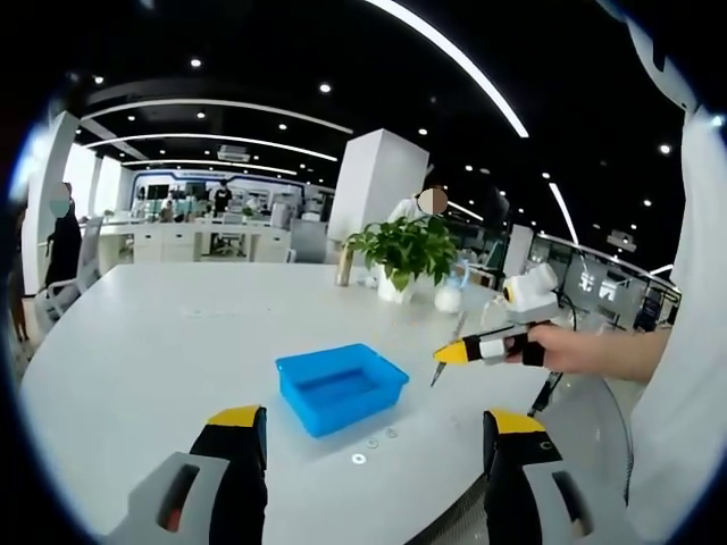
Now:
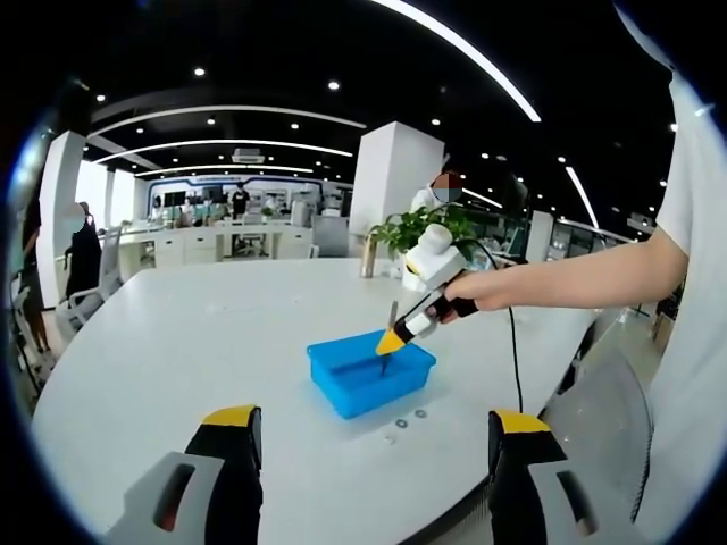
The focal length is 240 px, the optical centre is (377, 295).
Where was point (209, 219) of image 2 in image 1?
[190, 215]
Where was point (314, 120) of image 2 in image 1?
[302, 122]
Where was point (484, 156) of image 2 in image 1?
[468, 168]
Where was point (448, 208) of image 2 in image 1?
[429, 219]
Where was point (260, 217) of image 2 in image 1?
[241, 217]
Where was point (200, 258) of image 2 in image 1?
[178, 255]
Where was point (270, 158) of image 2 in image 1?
[256, 157]
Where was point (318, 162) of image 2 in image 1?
[302, 165]
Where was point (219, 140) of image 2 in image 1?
[207, 135]
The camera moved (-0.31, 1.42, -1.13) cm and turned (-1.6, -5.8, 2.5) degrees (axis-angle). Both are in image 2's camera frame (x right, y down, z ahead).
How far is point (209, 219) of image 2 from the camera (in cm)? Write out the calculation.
In image 1: (190, 215)
Lens distortion: too large to triangulate
Estimated depth: about 406.9 cm
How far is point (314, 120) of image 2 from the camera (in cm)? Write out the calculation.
In image 1: (302, 122)
Lens distortion: too large to triangulate
Estimated depth: about 312.5 cm
